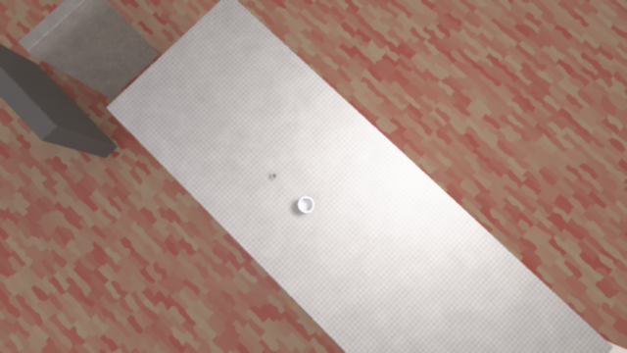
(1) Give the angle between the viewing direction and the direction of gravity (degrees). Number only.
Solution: 7
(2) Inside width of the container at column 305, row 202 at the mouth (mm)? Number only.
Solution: 44
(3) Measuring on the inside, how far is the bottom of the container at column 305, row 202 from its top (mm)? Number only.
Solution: 25
